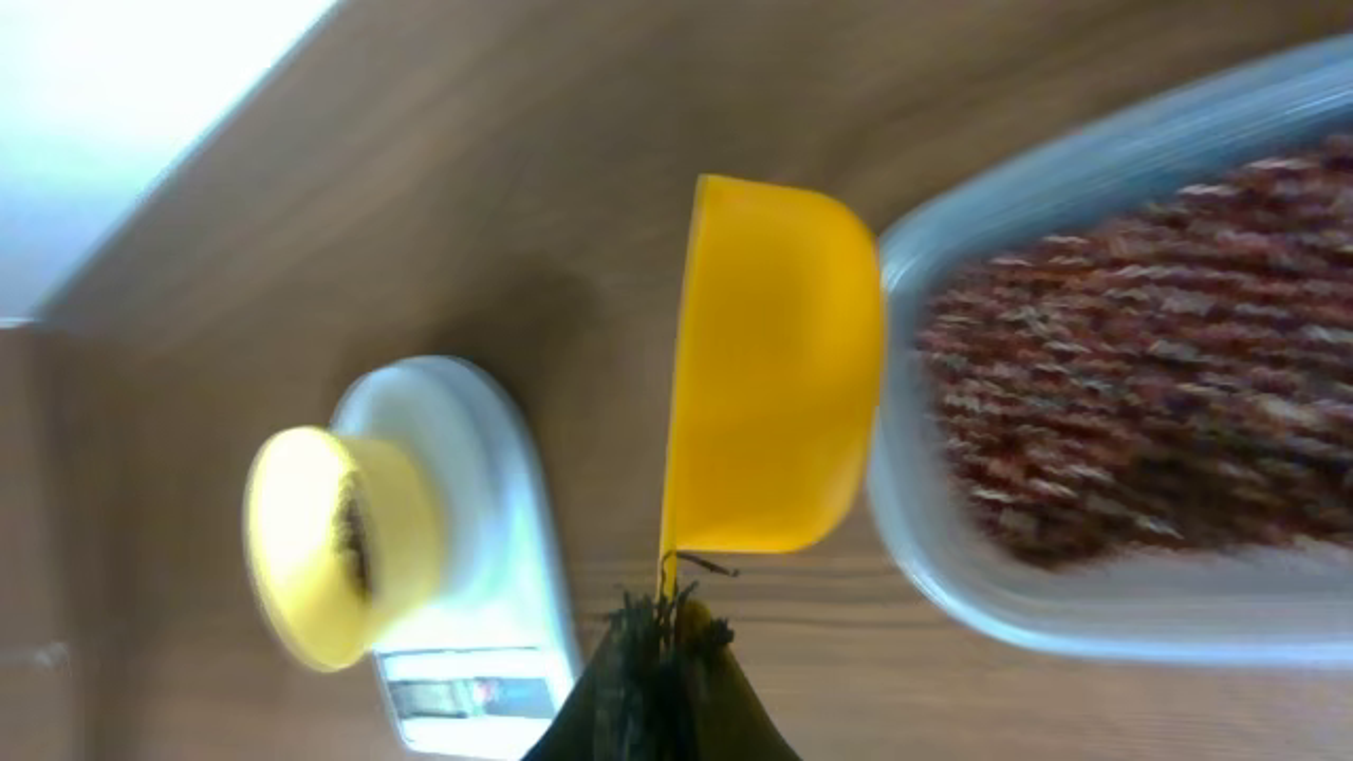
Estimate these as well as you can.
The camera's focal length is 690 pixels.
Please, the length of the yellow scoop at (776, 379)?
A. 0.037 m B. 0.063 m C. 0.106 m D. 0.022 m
B. 0.063 m
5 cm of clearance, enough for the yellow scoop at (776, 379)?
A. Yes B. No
A. Yes
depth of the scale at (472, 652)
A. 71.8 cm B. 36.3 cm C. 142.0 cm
B. 36.3 cm
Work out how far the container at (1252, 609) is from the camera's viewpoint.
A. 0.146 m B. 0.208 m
A. 0.146 m
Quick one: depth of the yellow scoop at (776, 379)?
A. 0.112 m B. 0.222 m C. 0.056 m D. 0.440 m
A. 0.112 m
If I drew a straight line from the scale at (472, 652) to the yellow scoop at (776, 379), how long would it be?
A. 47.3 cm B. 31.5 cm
B. 31.5 cm
